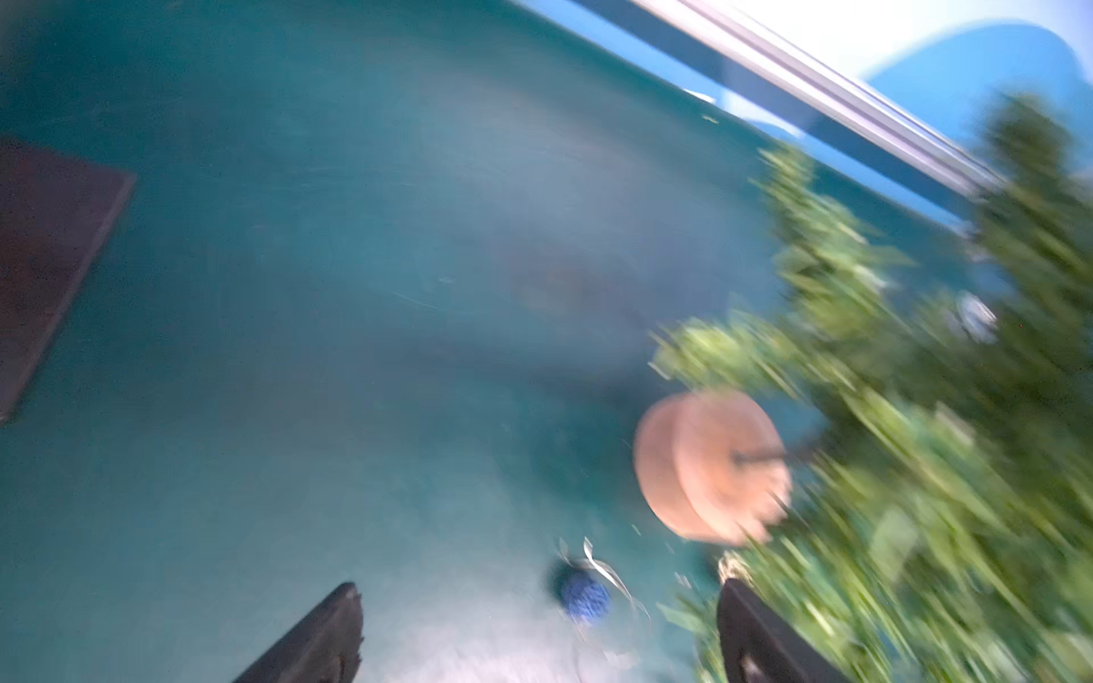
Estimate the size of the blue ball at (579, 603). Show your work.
Actual size: about 2.7 cm
Edge pixels: (568, 615), (599, 583)
Size in the image = sqrt((599 - 568)^2 + (615 - 583)^2) = 45 px
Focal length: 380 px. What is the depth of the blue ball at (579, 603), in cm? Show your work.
Depth = focal length * actual size / size in the image = 380 * 2.7 / 45 = 22.8 cm
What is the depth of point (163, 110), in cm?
23.9
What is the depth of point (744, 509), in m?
0.26
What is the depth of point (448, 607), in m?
0.23
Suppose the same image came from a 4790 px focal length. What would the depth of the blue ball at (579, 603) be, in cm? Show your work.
Depth = focal length * actual size / size in the image = 4790 * 2.7 / 45 = 287.4 cm
